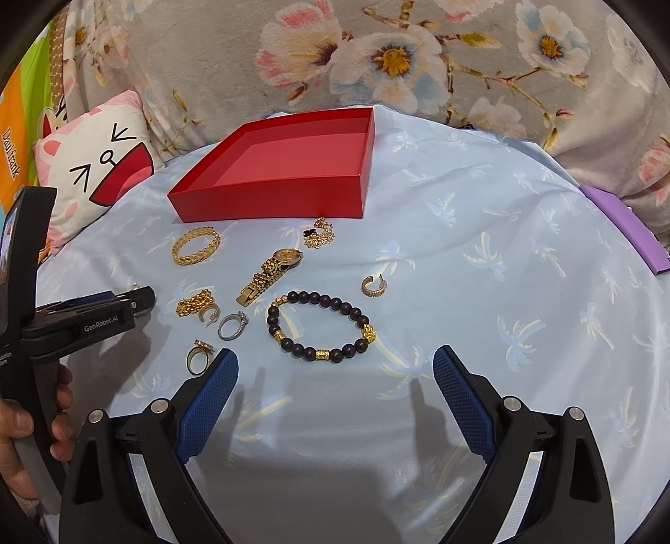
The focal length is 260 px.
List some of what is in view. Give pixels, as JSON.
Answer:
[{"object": "silver ring", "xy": [233, 326]}, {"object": "floral blanket", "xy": [419, 55]}, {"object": "hoop earring", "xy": [372, 287]}, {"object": "dark bead bracelet", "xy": [320, 326]}, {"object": "gold cuff bangle", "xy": [195, 245]}, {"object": "gold chain", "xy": [194, 304]}]

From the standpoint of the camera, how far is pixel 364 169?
0.253 m

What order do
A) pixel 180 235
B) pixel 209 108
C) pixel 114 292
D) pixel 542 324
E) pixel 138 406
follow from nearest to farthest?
pixel 138 406, pixel 542 324, pixel 114 292, pixel 180 235, pixel 209 108

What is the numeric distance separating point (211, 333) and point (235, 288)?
45 mm

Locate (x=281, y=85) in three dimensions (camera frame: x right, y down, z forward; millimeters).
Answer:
(-109, -390, 398)

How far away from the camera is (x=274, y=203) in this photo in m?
0.255

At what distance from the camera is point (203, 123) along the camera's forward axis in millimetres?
471

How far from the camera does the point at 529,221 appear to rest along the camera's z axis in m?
0.227

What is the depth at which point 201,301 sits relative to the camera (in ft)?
0.624

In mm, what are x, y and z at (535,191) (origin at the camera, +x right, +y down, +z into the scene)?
(293, -134, 282)

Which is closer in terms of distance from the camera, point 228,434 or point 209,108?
point 228,434

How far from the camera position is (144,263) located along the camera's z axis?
0.802 feet

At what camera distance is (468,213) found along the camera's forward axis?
254mm

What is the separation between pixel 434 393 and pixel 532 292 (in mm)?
128

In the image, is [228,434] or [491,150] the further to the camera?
[491,150]

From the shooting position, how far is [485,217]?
9.73 inches

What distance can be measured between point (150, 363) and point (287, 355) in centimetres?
10.9

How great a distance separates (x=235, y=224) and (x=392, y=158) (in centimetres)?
23.3
